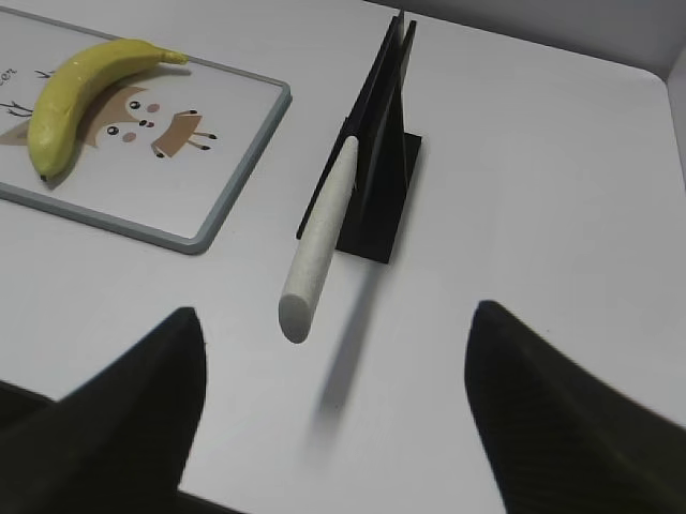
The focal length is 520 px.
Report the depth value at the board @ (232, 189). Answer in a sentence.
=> Relative to the camera, the board @ (232, 189) sits at a depth of 43.4 centimeters.
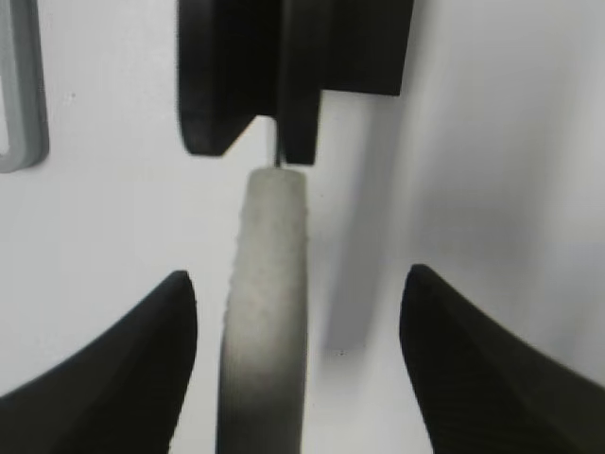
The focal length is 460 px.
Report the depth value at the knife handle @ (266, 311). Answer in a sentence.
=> Relative to the camera, the knife handle @ (266, 311) sits at a depth of 7.8 centimeters.
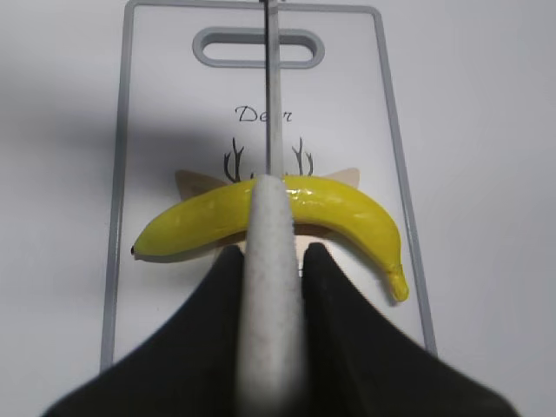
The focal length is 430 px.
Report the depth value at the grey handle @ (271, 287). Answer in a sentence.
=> Relative to the camera, the grey handle @ (271, 287) sits at a depth of 9.9 centimeters.
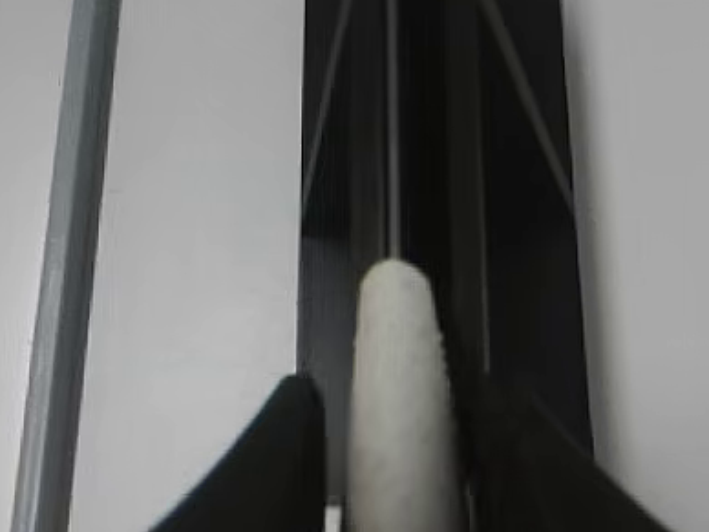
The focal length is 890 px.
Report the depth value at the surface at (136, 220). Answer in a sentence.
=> Relative to the camera, the surface at (136, 220) sits at a depth of 26.0 centimeters.
